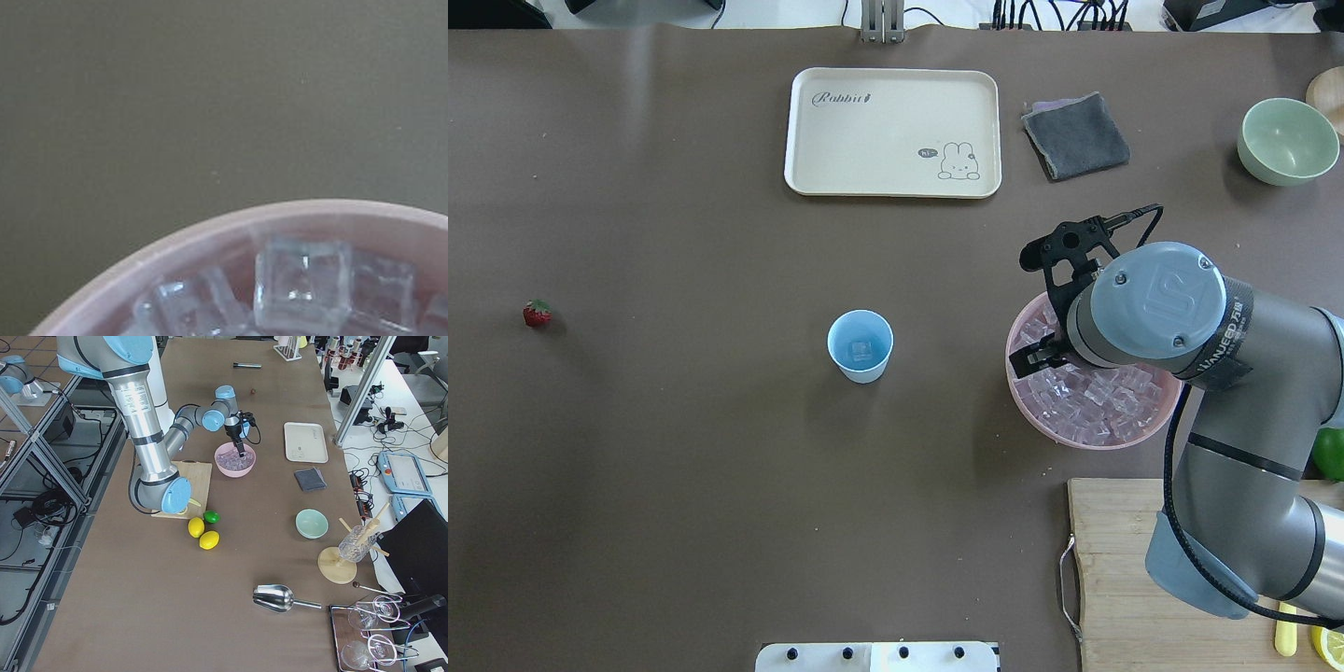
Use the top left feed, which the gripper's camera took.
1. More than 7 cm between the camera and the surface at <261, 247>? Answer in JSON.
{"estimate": true}
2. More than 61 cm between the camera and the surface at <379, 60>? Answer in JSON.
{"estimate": false}
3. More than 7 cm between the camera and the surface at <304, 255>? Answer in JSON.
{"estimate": true}
